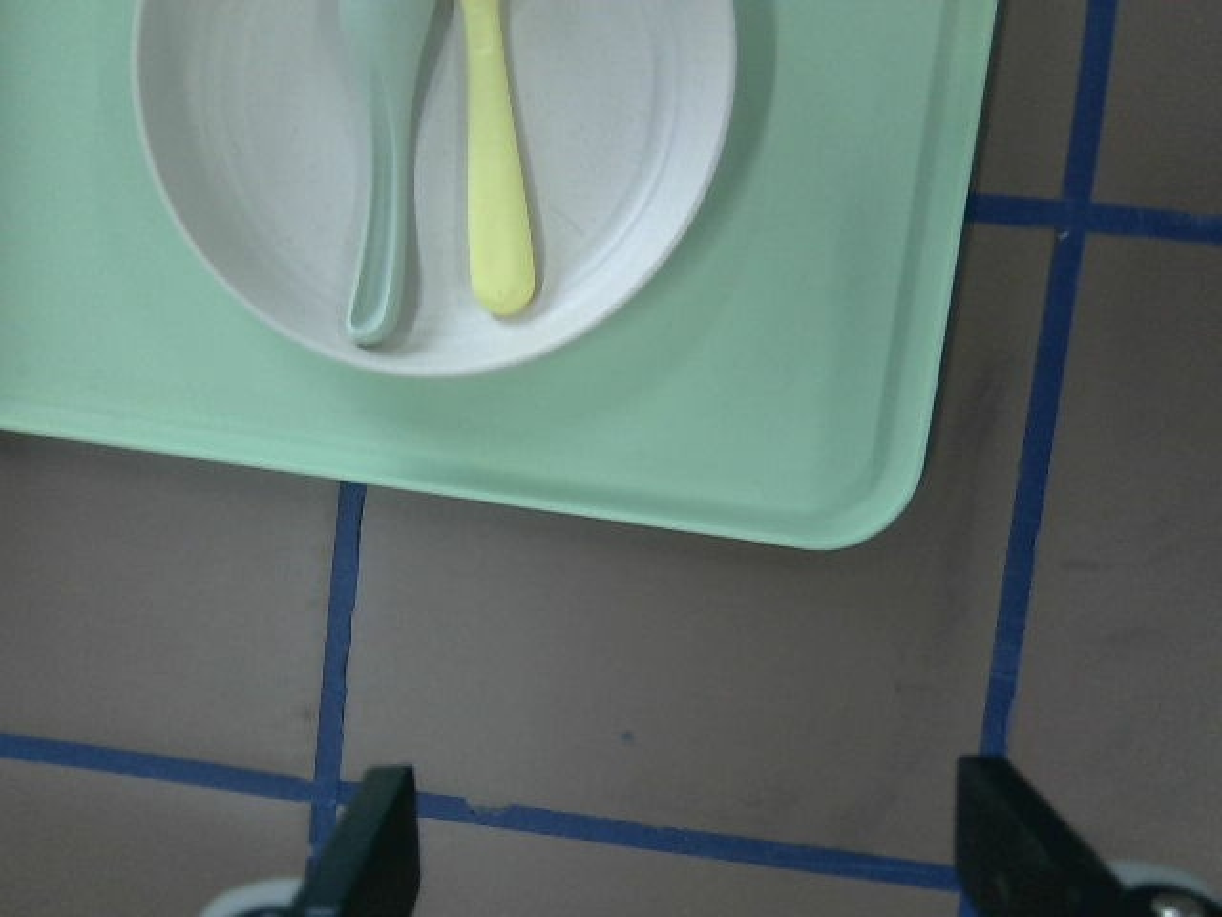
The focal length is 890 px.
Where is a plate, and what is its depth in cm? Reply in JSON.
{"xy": [249, 100], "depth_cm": 30.9}
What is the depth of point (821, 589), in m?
0.31
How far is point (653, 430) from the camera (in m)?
0.31
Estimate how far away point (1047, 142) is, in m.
0.30
